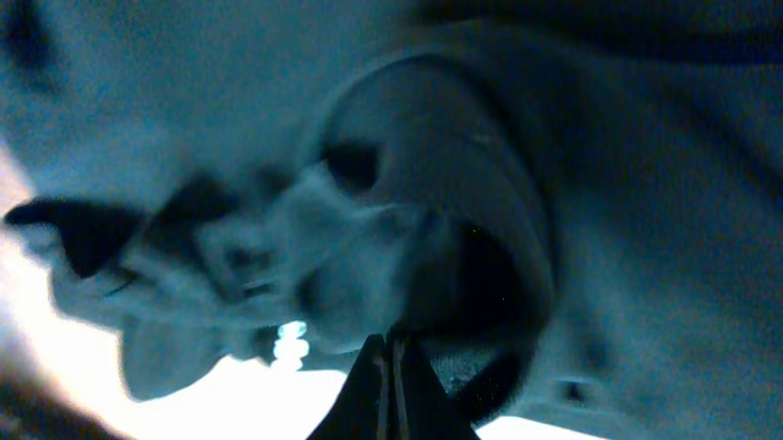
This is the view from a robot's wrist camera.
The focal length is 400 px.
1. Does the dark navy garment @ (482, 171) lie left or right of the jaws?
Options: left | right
right
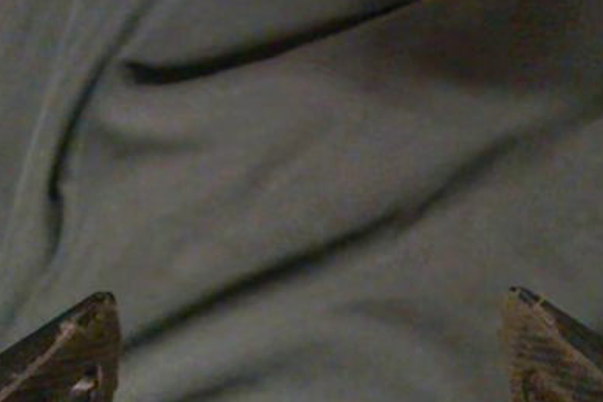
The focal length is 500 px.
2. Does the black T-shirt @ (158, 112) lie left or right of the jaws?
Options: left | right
left
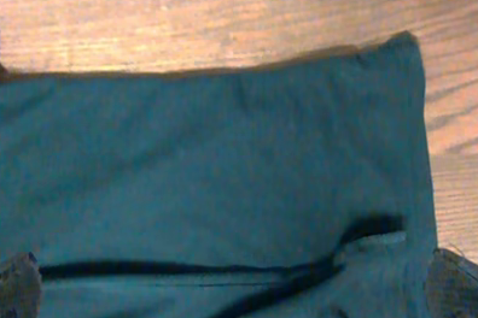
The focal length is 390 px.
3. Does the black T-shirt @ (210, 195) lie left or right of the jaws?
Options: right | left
left
